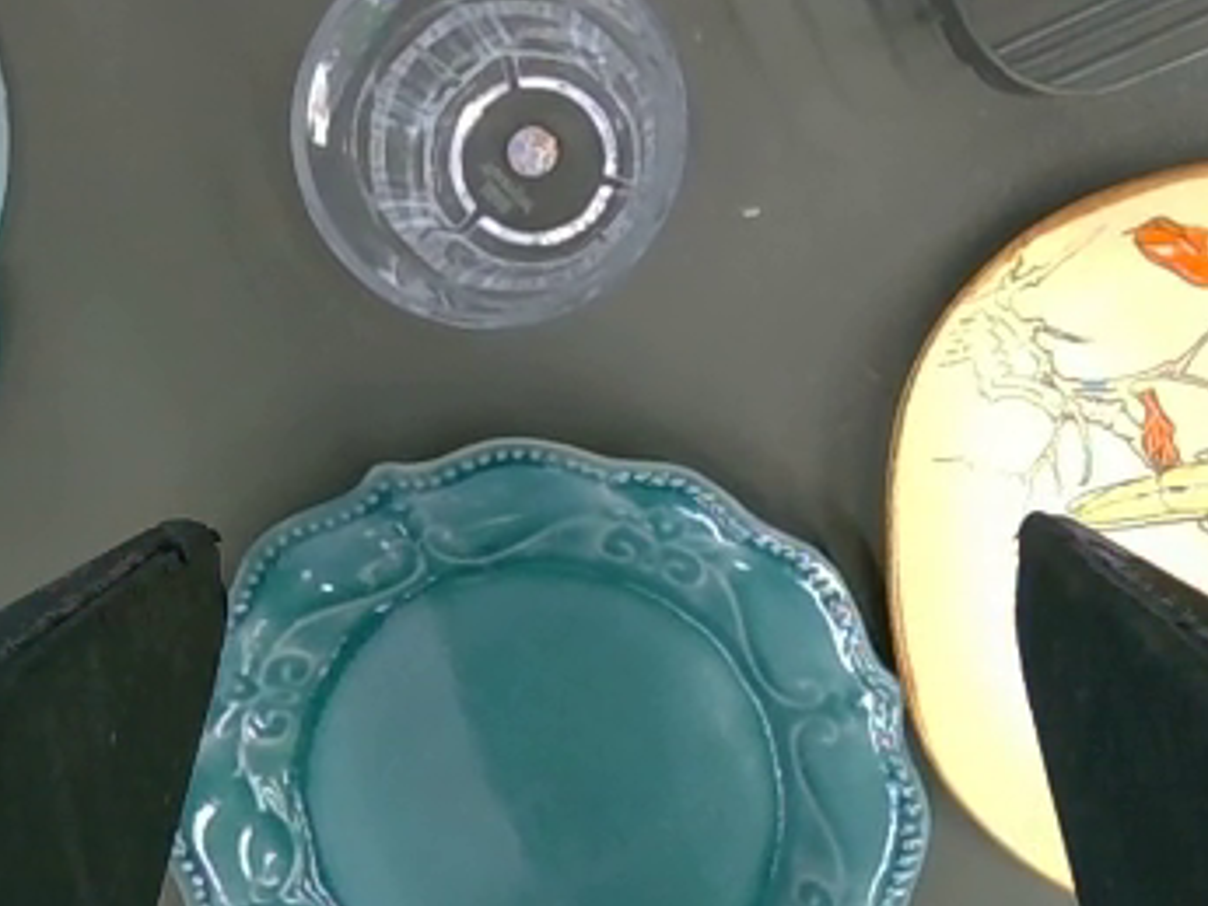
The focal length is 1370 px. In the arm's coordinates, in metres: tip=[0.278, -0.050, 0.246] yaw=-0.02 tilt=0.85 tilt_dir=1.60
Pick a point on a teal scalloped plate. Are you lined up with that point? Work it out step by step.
Teal scalloped plate: at (551, 848)
Going straight down, the gripper lands at: (678, 430)
Offset right in the picture ≈ -0.036 m
Offset up in the picture ≈ -0.117 m
Picture right, in the arm's axes = (cos(yaw), sin(yaw)) = (cos(-0.02), sin(-0.02)) = (1.000, -0.020)
Picture up, in the arm's axes = (-sin(yaw), cos(yaw)) = (0.020, 1.000)
Move = offset right · picture right + offset up · picture up = -0.036 · (1.000, -0.020) + (-0.117) · (0.020, 1.000) = (-0.038, -0.116) m
New position = tip + move = (0.278, -0.050) + (-0.038, -0.116) = (0.240, -0.166) m
Length of the move = √((-0.038)² + (-0.116)²) = 0.122 m
Lined up (within 0.02 m)? 0.122 ≥ 0.02, so no
